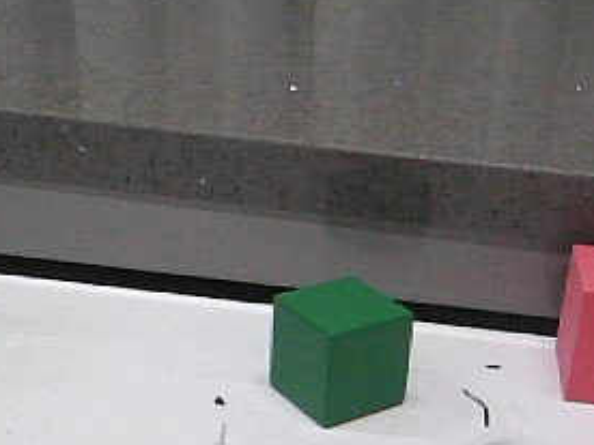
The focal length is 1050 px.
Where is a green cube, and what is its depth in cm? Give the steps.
Pixel: (343, 338)
Edges: (336, 423), (345, 281)
Size in the image = sqrt((345 - 336)^2 + (423 - 281)^2) = 142 px
True size ≈ 6.9 cm
Depth = focal length * true size / size in the image = 1050 * 6.9 / 142 = 51.0 cm
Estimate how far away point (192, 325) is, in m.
0.563
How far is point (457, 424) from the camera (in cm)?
49.3
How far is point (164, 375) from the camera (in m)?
0.515
